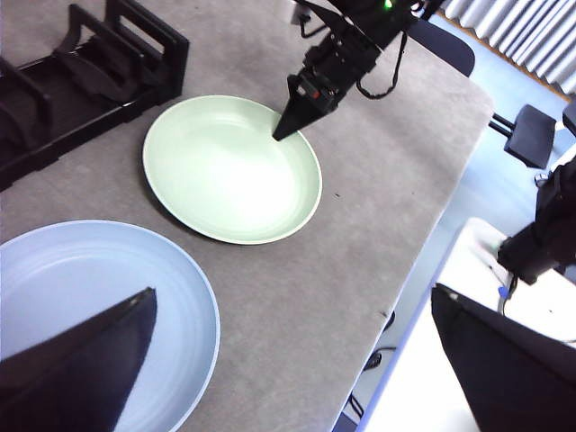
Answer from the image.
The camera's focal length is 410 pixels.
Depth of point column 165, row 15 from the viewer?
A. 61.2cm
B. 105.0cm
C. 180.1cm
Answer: A.
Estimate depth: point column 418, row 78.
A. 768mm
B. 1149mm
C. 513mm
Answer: A.
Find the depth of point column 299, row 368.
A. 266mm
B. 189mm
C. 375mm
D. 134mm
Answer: C.
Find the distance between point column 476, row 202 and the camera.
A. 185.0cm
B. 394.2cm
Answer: A.
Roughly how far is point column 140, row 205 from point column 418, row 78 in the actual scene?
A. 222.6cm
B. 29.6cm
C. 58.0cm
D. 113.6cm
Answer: C.
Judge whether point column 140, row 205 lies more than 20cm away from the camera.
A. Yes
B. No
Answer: A.
